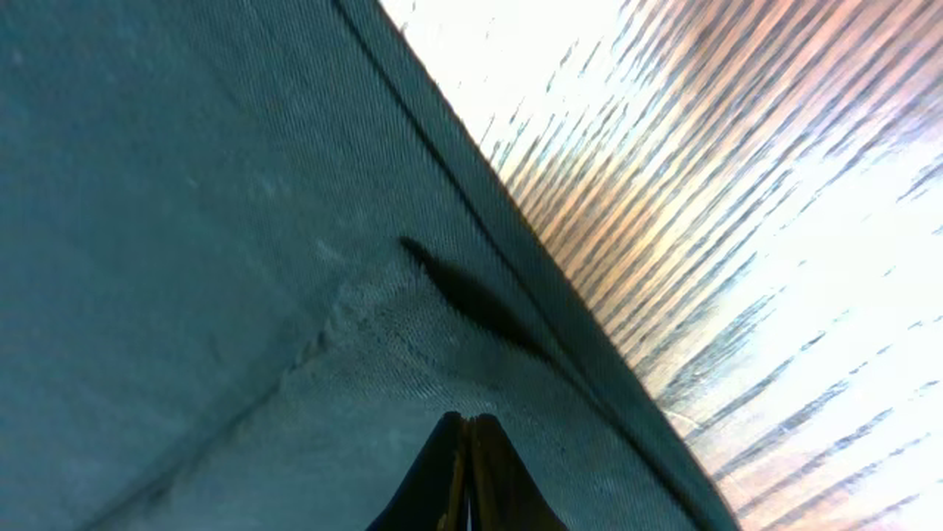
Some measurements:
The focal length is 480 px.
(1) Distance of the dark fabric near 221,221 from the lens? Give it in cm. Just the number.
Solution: 12.8
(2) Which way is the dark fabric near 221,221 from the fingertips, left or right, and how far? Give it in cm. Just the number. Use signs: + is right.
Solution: -6.6
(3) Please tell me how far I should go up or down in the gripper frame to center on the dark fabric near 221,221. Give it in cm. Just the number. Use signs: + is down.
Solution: -2.8
